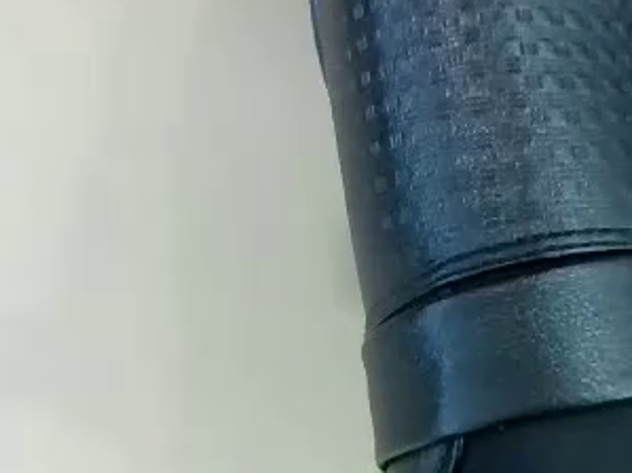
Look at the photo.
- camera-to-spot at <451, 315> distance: 4 inches
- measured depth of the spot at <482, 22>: 4 inches
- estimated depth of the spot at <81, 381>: 11 inches
